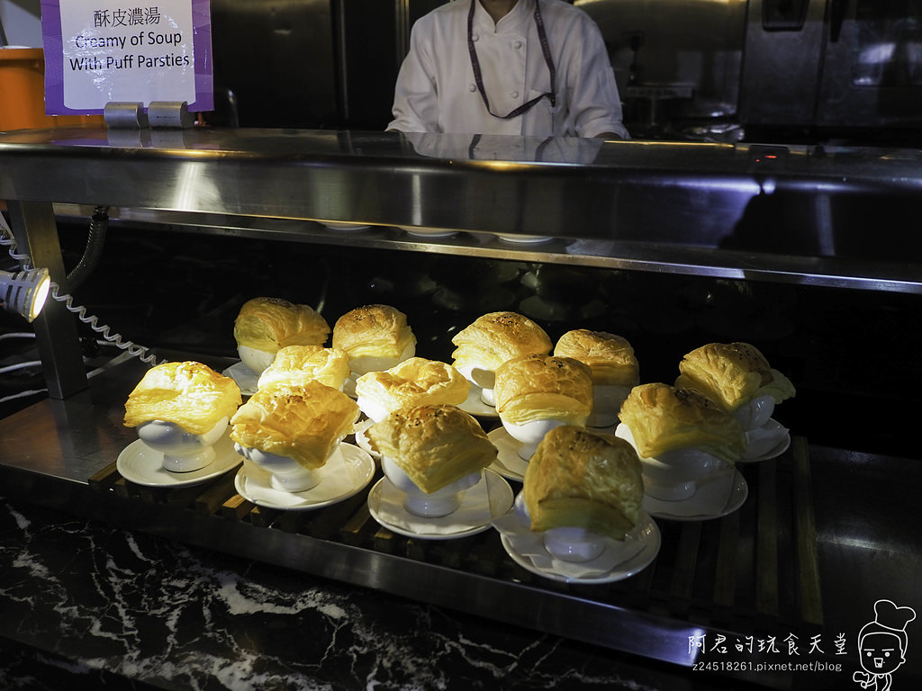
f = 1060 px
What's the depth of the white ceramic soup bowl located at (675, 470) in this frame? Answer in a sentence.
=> The distance from the camera to the white ceramic soup bowl located at (675, 470) is 1033 millimetres.
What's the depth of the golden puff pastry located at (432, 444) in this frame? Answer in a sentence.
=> The distance from the camera to the golden puff pastry located at (432, 444) is 1001 millimetres.
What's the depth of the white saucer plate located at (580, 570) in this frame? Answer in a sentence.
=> The distance from the camera to the white saucer plate located at (580, 570) is 956 millimetres.
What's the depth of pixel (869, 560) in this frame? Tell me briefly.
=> The distance from the camera to pixel (869, 560) is 1039 millimetres.
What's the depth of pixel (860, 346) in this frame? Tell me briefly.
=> The distance from the camera to pixel (860, 346) is 1334 millimetres.
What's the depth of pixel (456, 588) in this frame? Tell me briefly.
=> The distance from the camera to pixel (456, 588) is 999 millimetres.
